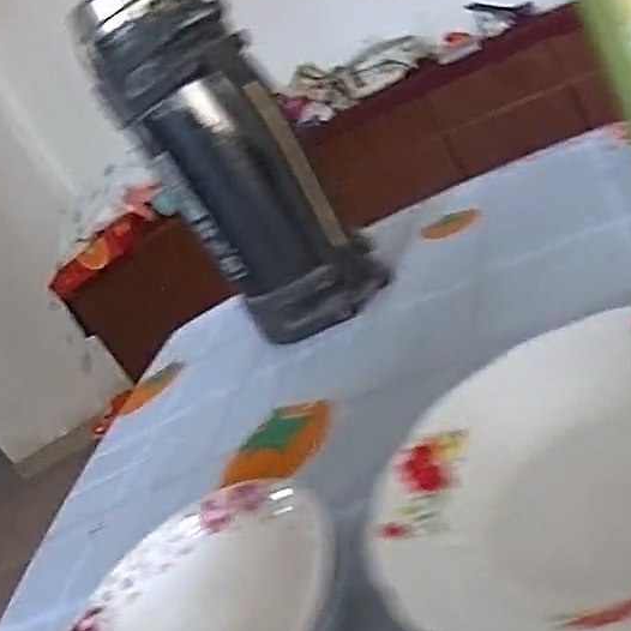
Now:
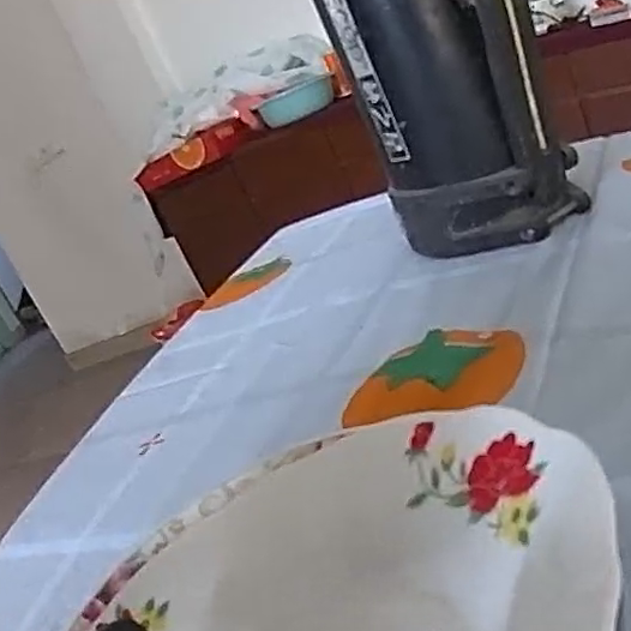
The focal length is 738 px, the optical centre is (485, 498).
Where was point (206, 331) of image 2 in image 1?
[126, 434]
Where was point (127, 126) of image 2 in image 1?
[32, 237]
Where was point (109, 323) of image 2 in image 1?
[50, 426]
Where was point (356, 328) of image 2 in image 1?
[229, 414]
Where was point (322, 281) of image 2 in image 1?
[205, 378]
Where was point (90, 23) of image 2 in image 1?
out of view
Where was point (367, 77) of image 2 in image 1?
[202, 218]
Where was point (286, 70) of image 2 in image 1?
hidden
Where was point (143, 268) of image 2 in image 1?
[71, 369]
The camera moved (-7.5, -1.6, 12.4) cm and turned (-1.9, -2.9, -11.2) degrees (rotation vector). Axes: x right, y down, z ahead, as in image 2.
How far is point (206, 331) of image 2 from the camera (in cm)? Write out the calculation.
Same point in image 1: (126, 434)
Lens distortion: too large to triangulate
Estimated depth ≈ 51.9 cm
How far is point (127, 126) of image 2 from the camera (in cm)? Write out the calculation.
Same point in image 1: (32, 237)
Lens distortion: too large to triangulate
Estimated depth ≈ 258.5 cm
